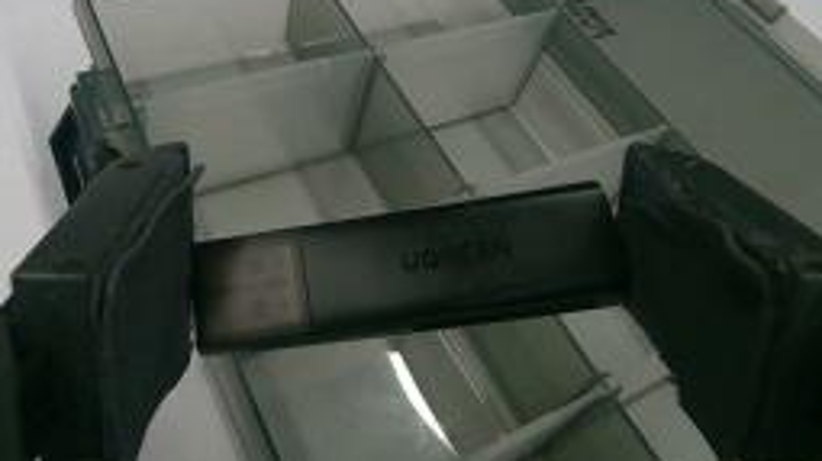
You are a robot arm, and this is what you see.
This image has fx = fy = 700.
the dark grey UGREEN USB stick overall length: 52mm
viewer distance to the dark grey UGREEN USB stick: 85mm
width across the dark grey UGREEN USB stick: 14mm
